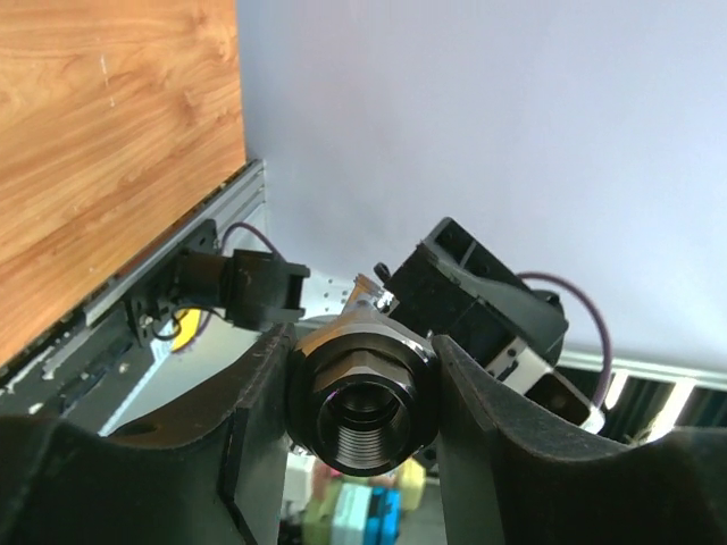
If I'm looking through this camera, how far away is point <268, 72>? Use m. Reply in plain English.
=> From where the picture was taken, point <268, 72> is about 0.752 m away.
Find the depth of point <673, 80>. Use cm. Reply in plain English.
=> Looking through the camera, point <673, 80> is about 66.1 cm away.
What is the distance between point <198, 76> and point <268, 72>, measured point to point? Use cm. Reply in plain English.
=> Taking depth into account, point <198, 76> and point <268, 72> are 20.0 cm apart.
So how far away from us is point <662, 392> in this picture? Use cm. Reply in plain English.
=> The distance between the lens and point <662, 392> is 325.5 cm.
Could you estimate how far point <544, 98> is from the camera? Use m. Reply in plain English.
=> Along the camera's viewing axis, point <544, 98> is 0.702 m out.
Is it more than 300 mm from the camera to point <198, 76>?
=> Yes.
